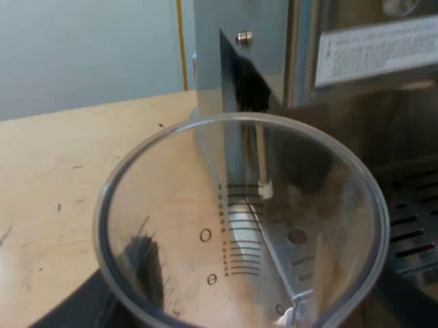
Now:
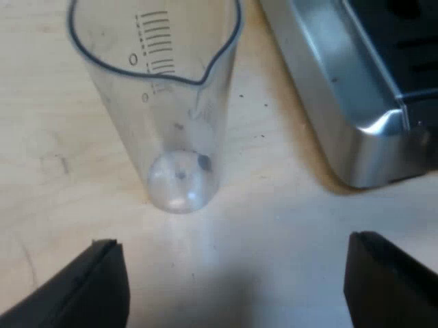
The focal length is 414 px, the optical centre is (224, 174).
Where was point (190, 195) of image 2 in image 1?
out of view
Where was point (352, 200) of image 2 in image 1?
out of view
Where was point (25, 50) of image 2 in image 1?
[70, 267]
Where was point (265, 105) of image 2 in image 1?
[229, 297]
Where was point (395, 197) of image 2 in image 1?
out of view
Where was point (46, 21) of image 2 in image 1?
[85, 244]
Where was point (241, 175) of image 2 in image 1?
out of view
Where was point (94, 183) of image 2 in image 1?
out of view
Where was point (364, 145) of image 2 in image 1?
out of view
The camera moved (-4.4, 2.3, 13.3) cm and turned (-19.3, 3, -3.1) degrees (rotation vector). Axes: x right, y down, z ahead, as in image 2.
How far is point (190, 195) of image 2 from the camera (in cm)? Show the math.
Same point in image 1: out of view, so can't triangulate
Depth by eye ≈ 20.7 cm
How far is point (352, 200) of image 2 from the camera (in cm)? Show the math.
Same point in image 1: out of view, so can't triangulate
Depth by eye ≈ 22.7 cm
